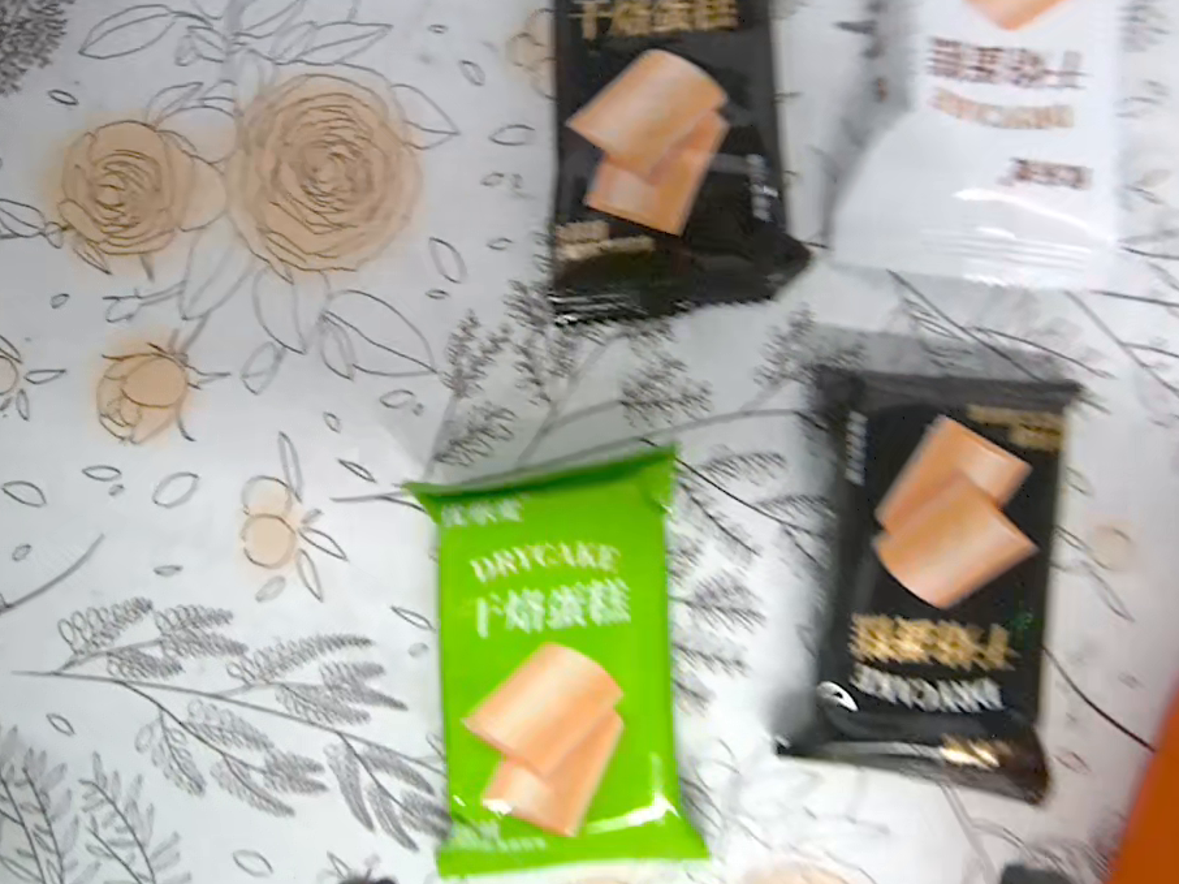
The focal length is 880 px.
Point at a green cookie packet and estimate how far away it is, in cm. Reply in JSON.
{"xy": [553, 548], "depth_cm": 16.8}
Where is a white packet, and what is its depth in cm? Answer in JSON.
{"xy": [977, 195], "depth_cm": 17.2}
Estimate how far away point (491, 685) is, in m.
0.168
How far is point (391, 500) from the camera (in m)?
0.182
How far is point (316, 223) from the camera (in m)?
0.183
